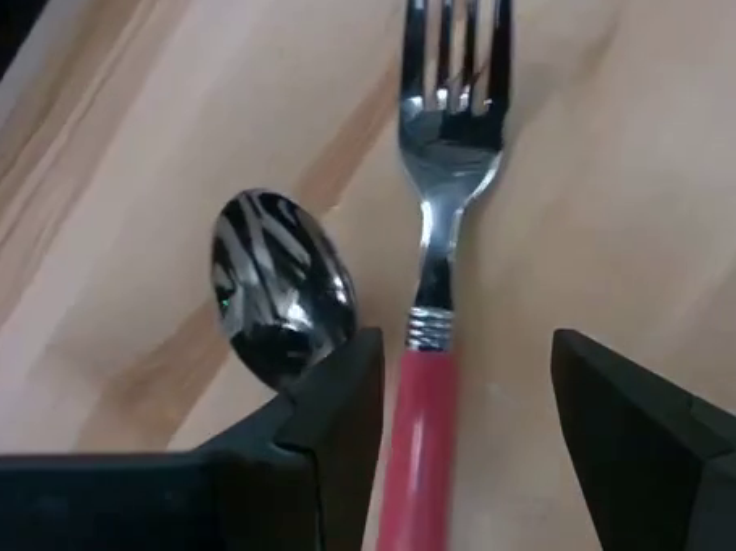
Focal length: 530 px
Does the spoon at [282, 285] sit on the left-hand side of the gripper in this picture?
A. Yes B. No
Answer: A.
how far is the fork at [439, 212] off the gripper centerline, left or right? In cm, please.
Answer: 0.9 cm left
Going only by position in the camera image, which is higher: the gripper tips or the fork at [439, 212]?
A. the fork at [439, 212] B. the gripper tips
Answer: A.
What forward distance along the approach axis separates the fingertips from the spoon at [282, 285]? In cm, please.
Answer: 1.1 cm
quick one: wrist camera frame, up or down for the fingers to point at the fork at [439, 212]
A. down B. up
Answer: B.
